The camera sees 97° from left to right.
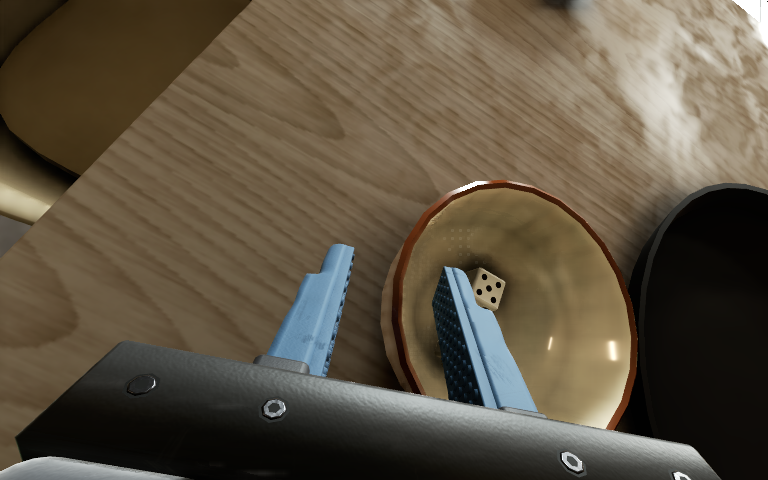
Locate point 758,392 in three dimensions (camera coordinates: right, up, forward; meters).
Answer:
(0.299, -0.122, 0.272)

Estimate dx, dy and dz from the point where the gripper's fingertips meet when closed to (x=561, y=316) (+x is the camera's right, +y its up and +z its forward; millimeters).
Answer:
(102, -30, 53)

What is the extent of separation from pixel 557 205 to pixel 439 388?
11.5 centimetres

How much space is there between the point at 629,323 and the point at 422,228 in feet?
0.391

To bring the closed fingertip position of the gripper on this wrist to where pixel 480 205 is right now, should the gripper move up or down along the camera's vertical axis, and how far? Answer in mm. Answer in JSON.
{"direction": "up", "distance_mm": 35}

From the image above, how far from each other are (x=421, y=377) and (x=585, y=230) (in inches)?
4.58

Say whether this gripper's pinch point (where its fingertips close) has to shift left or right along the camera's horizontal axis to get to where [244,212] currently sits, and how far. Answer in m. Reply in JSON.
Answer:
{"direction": "left", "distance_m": 0.085}

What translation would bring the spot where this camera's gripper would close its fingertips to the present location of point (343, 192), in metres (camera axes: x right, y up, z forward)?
(-0.031, 0.046, 0.066)

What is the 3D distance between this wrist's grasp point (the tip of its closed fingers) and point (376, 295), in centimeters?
5.8

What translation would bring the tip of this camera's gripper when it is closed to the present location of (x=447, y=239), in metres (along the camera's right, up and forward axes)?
(0.033, 0.016, 0.052)

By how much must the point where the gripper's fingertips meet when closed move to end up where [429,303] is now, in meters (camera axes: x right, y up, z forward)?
(0.023, -0.023, 0.056)

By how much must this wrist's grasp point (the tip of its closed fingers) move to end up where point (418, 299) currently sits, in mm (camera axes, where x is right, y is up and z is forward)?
(16, -20, 55)

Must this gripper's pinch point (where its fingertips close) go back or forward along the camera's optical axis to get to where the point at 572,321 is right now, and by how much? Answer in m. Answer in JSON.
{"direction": "forward", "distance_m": 0.048}

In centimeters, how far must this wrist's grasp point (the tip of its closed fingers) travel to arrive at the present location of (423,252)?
4.9

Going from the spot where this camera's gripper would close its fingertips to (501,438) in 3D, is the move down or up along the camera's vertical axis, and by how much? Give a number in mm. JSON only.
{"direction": "down", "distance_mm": 18}

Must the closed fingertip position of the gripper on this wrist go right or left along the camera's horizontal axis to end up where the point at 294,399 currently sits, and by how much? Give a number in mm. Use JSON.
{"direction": "left", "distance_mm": 20}

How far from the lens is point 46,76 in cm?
43.2

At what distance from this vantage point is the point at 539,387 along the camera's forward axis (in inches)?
7.52

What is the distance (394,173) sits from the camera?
0.232 meters

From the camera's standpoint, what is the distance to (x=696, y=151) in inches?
13.49
